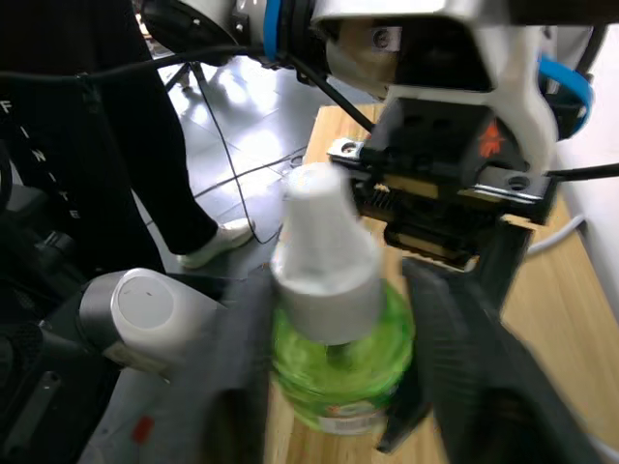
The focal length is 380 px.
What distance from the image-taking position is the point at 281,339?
0.346ft

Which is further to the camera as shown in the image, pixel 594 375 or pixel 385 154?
pixel 594 375

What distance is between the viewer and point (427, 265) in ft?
0.286

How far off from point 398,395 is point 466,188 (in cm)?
6.3

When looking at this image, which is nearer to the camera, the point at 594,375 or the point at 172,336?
the point at 594,375

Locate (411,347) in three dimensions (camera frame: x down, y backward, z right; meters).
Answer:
(0.031, -0.104, 0.028)

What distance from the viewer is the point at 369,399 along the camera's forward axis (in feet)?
0.327

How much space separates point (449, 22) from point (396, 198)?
0.061 metres

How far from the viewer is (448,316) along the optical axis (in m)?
0.071

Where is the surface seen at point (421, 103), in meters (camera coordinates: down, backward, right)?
(-0.043, -0.122, 0.036)

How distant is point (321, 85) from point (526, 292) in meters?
0.251

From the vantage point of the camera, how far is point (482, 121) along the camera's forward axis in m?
0.110

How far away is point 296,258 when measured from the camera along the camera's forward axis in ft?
0.287

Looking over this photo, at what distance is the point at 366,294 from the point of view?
9.1cm

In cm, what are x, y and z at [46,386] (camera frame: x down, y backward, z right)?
(11.2, -27.6, -19.6)

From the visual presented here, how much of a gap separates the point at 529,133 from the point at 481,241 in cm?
3.8

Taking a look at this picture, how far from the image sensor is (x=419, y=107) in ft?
0.397

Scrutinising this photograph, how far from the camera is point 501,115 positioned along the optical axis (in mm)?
115

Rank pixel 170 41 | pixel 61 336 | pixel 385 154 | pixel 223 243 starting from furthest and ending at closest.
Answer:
pixel 223 243, pixel 61 336, pixel 170 41, pixel 385 154

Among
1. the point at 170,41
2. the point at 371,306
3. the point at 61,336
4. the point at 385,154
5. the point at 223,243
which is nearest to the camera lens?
the point at 371,306

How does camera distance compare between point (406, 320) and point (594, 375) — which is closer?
point (406, 320)

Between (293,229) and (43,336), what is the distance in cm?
30.0

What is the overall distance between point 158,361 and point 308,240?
0.336 m
